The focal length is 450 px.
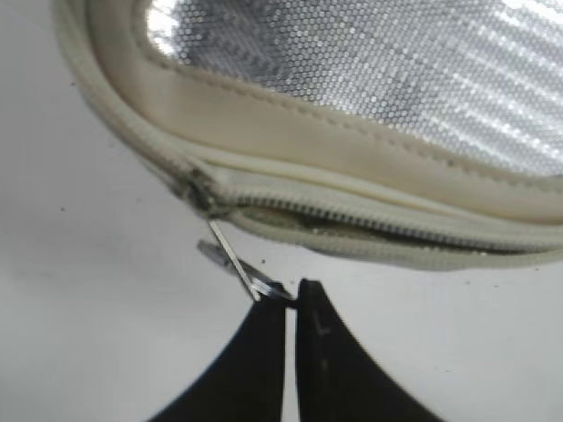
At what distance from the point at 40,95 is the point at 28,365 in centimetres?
13.5

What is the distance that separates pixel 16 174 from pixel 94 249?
0.052 meters

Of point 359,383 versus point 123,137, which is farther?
point 123,137

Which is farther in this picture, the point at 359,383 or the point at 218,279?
the point at 218,279

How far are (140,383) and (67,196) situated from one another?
0.102 m

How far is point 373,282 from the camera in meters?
0.241

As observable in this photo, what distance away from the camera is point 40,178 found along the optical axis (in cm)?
22.2

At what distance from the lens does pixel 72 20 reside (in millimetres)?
214

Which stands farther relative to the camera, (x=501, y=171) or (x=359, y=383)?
(x=501, y=171)

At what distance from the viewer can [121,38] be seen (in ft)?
0.707

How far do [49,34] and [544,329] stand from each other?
300 mm

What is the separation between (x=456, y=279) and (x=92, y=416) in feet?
0.666

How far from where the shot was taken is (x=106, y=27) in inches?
8.45

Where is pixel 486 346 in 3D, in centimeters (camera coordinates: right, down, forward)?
(11.2, 7.4, 24.9)

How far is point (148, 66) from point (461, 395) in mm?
239

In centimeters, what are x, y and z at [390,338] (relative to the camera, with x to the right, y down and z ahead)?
(5.9, 6.9, 24.4)

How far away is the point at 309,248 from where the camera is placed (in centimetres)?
23.5

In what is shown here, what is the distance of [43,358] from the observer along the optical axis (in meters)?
0.229

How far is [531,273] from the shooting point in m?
0.248

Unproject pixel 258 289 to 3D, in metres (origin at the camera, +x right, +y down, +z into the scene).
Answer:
(-0.012, 0.041, 0.236)

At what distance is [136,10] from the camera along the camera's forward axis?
0.698 ft
